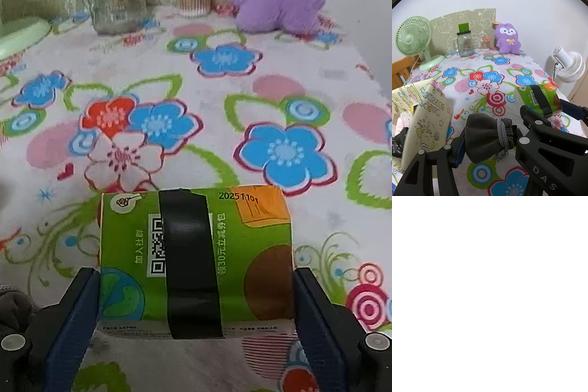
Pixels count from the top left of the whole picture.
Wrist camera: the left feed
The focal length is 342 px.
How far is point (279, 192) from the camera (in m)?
0.127
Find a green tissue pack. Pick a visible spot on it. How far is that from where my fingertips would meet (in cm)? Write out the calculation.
Where the fingertips would meet: pixel (197, 280), depth ~ 12.9 cm
Green tissue pack: pixel (197, 261), depth ~ 11.5 cm
Forward = object depth - fingertip depth = 11.5 - 12.9 = -1.4 cm
Right of the fingertips ~ 0.0 cm
Down from the fingertips ~ -1.1 cm
Straight-line distance = sqrt(forward**2 + right**2 + down**2) = sqrt((-1.4)**2 + 0.0**2 + (-1.1)**2) = 1.8 cm
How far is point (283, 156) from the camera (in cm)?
25.9
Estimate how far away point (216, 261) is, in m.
0.114
